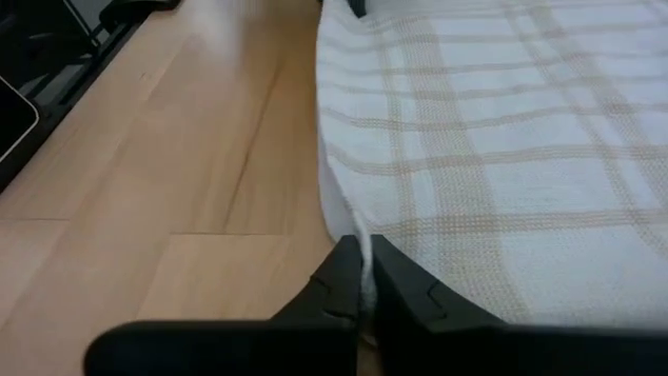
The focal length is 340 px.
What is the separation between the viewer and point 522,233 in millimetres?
100

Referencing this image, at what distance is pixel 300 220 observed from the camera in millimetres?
113

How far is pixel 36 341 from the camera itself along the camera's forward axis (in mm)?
103

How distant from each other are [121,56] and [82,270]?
13.5 cm

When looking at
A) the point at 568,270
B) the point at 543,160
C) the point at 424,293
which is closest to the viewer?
the point at 424,293

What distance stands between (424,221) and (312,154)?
49 mm

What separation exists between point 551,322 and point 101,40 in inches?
10.38

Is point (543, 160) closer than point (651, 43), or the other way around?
point (543, 160)

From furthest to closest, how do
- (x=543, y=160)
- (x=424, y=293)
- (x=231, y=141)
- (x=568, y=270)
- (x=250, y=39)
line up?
1. (x=250, y=39)
2. (x=231, y=141)
3. (x=543, y=160)
4. (x=568, y=270)
5. (x=424, y=293)

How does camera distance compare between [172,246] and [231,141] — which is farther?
[231,141]

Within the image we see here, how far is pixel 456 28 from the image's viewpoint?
168 mm

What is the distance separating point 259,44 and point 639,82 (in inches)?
6.73

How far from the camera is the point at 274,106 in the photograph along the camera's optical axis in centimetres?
15.0

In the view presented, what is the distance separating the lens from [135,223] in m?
0.124

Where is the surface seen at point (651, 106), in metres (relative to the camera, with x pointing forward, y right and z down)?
(0.123, 0.116, -0.030)

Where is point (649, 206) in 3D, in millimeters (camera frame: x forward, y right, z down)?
(101, 94, 6)

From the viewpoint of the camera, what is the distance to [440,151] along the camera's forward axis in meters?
0.123

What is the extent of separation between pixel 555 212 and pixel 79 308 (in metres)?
0.153

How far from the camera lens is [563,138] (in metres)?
0.120

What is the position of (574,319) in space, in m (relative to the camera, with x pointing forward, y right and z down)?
(0.086, 0.061, 0.034)

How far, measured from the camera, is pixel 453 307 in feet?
0.206

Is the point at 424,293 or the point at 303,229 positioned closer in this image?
the point at 424,293

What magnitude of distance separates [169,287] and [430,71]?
13.4 cm
